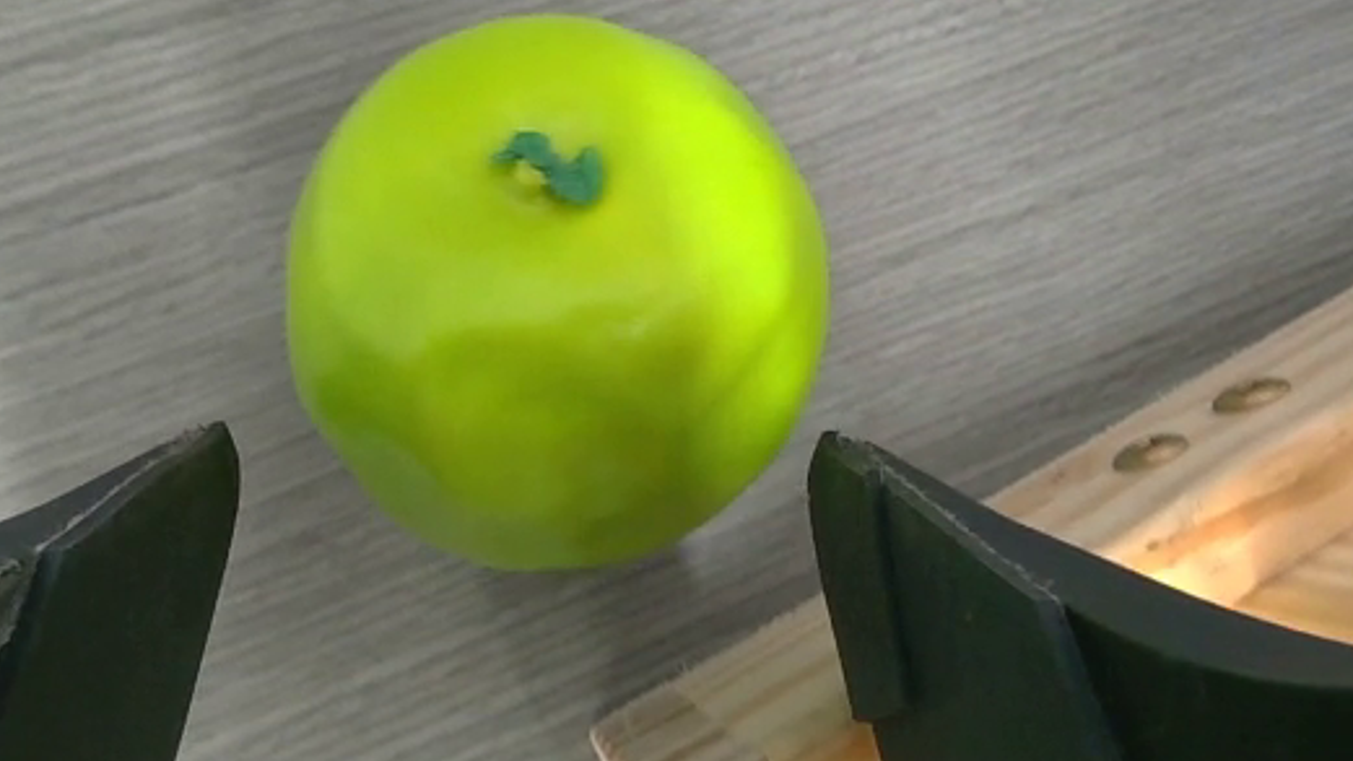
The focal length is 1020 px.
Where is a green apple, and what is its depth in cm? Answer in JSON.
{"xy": [559, 261], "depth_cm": 13.3}
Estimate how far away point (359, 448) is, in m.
0.14
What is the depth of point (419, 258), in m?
0.13
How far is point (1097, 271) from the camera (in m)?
0.21
